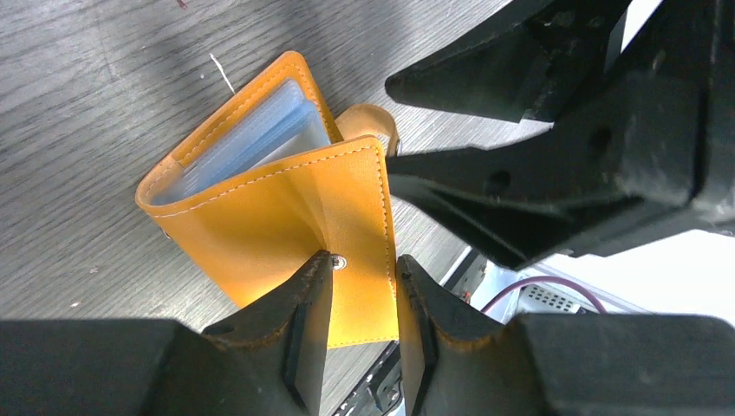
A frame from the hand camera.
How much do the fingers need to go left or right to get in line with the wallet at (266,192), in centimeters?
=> About 3.0cm to the left, I think.
